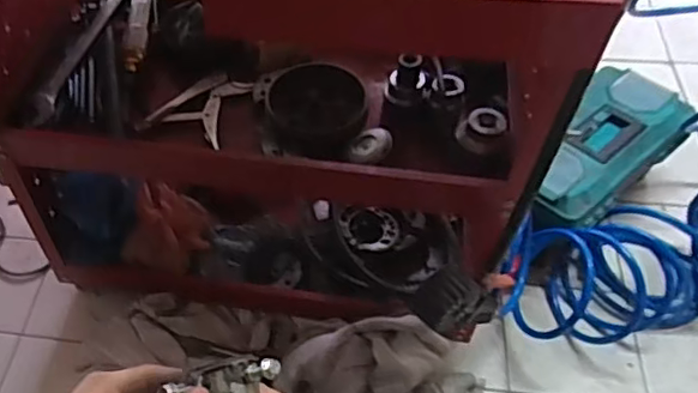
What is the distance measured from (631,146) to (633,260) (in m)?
0.217

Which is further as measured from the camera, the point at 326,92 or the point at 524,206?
the point at 326,92

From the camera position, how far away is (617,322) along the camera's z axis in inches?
45.58

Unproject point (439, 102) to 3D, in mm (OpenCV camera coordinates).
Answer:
(109, -120, 908)

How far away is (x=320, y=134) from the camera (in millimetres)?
875

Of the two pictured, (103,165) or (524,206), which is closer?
(524,206)

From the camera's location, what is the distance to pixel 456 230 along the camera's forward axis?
3.747ft

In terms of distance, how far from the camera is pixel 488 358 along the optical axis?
113.6 cm

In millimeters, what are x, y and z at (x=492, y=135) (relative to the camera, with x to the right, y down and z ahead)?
(165, -71, 861)

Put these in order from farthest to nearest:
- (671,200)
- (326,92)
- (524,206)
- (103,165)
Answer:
(671,200)
(326,92)
(103,165)
(524,206)

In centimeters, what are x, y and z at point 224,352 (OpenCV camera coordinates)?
(-20.0, 25.0, 104.4)

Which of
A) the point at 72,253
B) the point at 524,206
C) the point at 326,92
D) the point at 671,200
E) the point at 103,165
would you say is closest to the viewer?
the point at 524,206

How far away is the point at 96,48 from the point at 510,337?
2.663ft

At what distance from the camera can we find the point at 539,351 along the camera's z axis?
116.1 centimetres

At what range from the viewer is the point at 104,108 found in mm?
899

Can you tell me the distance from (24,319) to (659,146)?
3.741 feet

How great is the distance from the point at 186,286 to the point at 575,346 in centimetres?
63.9

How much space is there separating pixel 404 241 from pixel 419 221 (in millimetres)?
50

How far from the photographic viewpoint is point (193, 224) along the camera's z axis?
109.1cm

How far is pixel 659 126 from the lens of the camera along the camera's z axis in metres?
1.256

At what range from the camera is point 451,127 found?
904 millimetres

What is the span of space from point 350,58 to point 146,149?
32.1 cm
